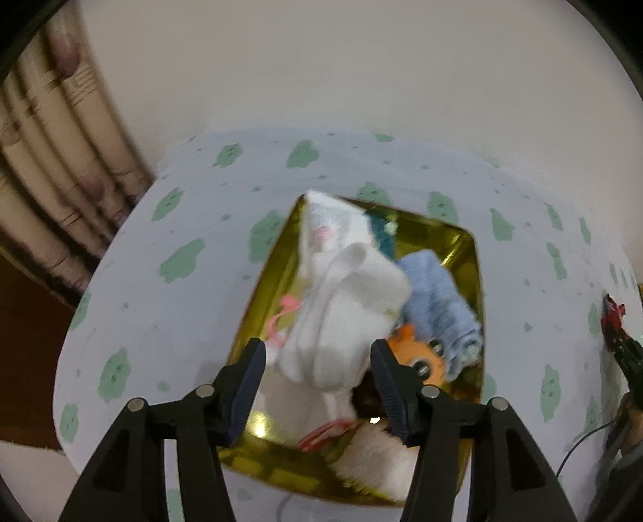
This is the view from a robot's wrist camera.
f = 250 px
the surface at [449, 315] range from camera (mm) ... 164
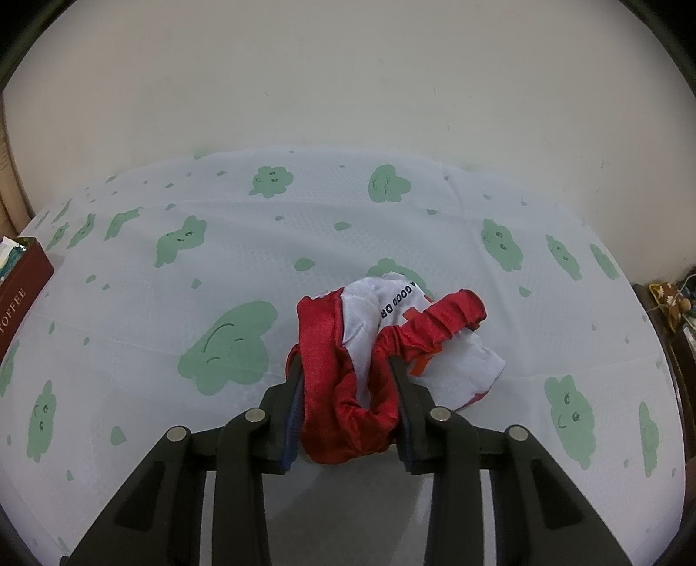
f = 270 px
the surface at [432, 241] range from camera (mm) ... 202
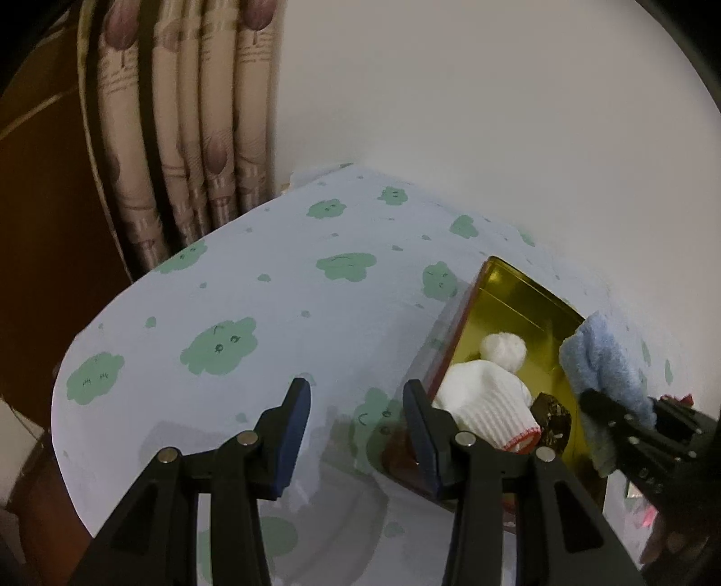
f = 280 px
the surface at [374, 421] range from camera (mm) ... 180
